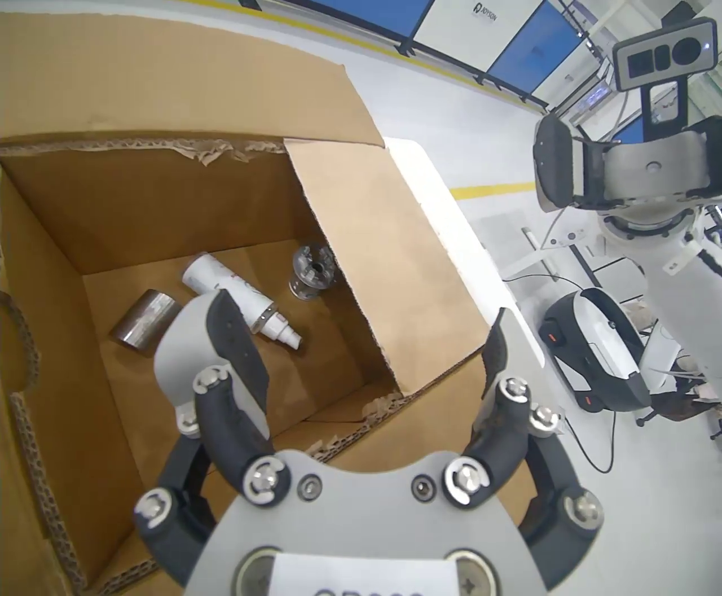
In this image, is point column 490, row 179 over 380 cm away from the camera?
nope
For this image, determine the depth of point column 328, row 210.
22.5 cm
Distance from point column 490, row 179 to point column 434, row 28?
162.1 cm
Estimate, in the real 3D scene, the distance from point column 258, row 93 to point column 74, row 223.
18.5 cm
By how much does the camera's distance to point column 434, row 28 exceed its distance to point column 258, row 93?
220.9 cm
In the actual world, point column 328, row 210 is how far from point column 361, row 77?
234.1 cm
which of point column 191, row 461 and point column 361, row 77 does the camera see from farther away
point column 361, row 77
